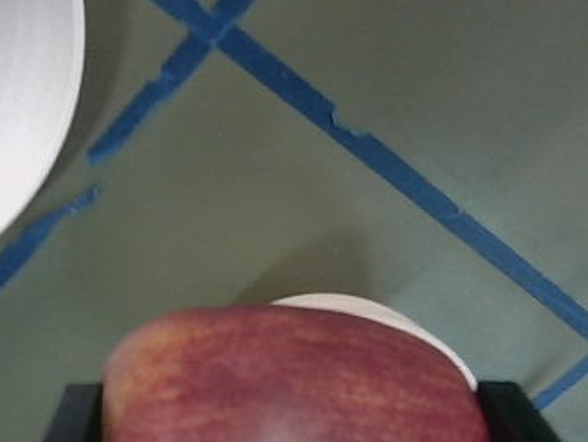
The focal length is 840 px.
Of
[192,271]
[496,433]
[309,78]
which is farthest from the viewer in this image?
[192,271]

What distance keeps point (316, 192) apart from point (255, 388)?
0.178m

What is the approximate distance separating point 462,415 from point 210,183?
17.1cm

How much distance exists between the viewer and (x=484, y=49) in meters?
0.301

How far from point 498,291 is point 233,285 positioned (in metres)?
0.114

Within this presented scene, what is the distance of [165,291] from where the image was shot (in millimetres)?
321

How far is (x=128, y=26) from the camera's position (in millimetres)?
265

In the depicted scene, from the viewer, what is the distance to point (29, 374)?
326 millimetres

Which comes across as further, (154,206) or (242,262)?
(242,262)

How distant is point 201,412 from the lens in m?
0.138

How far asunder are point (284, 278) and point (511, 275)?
0.097m

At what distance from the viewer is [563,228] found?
1.153ft

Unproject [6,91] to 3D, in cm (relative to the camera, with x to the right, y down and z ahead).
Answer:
(-8.8, -4.0, 25.3)

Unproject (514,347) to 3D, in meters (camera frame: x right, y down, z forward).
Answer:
(0.097, 0.056, 0.381)

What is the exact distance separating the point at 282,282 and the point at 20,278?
10.0 centimetres

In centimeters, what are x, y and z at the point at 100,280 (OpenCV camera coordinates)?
(-7.2, 2.2, 31.1)

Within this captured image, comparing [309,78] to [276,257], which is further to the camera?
[276,257]

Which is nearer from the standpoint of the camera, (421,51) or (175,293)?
(421,51)

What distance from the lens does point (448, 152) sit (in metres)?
0.319

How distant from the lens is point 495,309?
36.6 cm

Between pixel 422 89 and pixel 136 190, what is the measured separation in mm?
107

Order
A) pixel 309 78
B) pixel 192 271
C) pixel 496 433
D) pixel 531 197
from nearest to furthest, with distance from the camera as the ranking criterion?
pixel 496 433
pixel 309 78
pixel 192 271
pixel 531 197

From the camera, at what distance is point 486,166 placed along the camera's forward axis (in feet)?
1.071
